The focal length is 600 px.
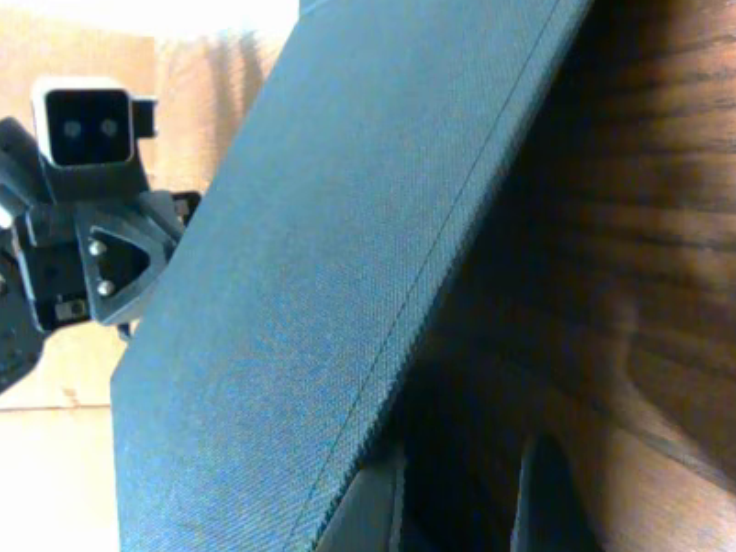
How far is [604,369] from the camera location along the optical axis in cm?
11.1

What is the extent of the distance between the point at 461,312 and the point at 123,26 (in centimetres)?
96.3

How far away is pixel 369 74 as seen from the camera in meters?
0.150

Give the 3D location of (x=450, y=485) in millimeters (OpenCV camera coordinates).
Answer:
(23, 58, 164)

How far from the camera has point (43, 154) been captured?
316 mm

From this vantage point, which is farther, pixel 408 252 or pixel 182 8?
pixel 182 8

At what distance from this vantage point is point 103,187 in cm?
33.2

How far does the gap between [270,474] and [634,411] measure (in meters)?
0.065

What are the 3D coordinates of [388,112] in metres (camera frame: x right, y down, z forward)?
(0.005, -0.035, 0.127)

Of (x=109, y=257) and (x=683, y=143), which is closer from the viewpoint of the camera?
(x=683, y=143)

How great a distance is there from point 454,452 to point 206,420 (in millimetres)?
67

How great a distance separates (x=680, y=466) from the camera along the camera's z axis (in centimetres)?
9.7

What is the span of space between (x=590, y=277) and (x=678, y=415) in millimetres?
30

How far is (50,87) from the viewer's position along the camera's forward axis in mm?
302

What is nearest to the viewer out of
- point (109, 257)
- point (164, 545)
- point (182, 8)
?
point (164, 545)

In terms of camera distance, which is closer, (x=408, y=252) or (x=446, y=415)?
(x=408, y=252)

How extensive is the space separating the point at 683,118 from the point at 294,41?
188mm

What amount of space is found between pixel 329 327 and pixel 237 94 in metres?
0.331

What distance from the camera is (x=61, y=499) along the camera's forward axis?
3.250 feet

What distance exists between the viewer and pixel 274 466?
0.101 metres

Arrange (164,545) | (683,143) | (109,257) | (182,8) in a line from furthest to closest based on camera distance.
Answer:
(182,8), (109,257), (164,545), (683,143)

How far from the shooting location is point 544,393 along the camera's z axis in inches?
5.03

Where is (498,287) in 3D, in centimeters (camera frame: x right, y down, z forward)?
(3.2, 0.3, 14.2)
